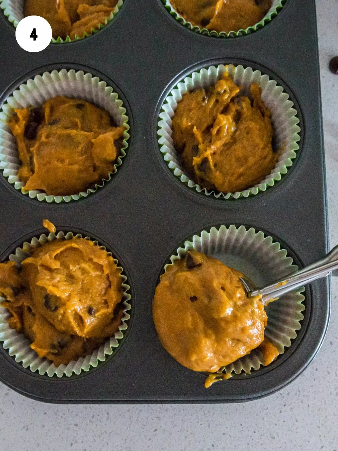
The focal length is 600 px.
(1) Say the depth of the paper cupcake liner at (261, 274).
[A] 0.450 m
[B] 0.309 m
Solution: B
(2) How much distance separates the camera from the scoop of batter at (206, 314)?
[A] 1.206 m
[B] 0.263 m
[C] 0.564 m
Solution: B
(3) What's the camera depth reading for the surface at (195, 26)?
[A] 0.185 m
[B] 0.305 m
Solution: B
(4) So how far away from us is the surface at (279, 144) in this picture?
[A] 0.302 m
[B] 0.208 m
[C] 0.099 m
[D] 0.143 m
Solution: A
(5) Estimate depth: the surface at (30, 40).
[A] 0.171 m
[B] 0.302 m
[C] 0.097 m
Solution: B
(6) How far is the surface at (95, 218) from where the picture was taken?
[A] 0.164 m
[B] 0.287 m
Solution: B
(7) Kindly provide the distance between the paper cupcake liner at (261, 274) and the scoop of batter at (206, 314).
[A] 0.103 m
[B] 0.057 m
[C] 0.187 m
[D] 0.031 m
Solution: B
